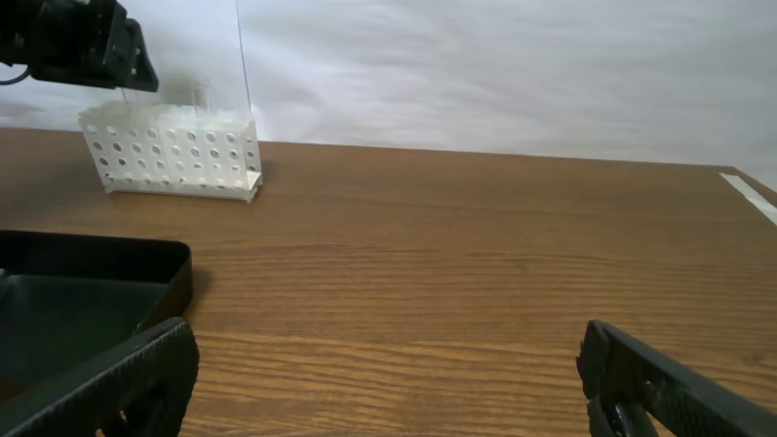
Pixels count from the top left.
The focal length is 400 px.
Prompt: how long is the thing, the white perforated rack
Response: 186 millimeters

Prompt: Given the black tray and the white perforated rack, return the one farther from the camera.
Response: the white perforated rack

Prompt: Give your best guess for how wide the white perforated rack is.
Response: 102 millimeters

